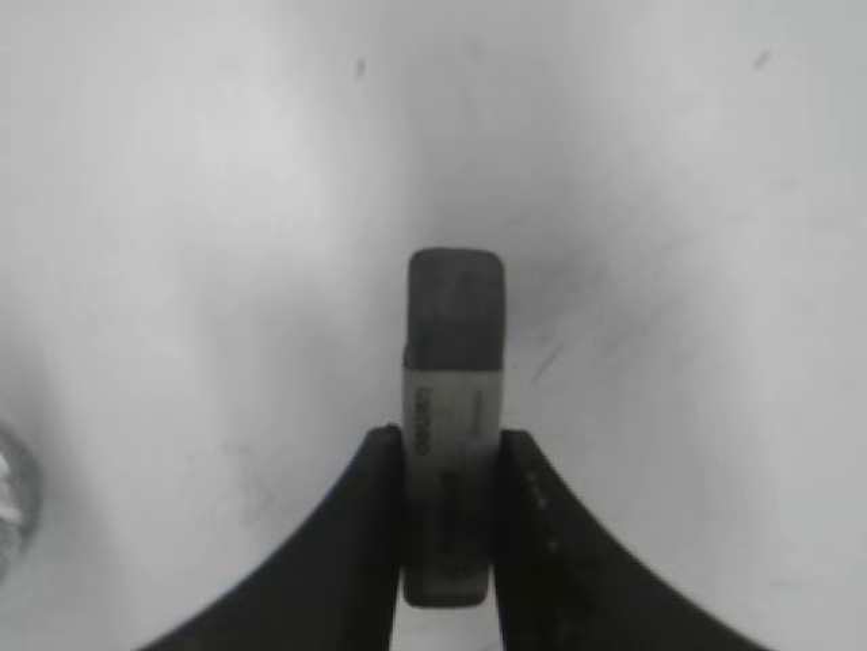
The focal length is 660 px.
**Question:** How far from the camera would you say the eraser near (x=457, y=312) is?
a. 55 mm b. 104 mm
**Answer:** b

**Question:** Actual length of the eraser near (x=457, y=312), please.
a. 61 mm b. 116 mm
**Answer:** a

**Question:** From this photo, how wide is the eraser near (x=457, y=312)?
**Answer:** 16 mm

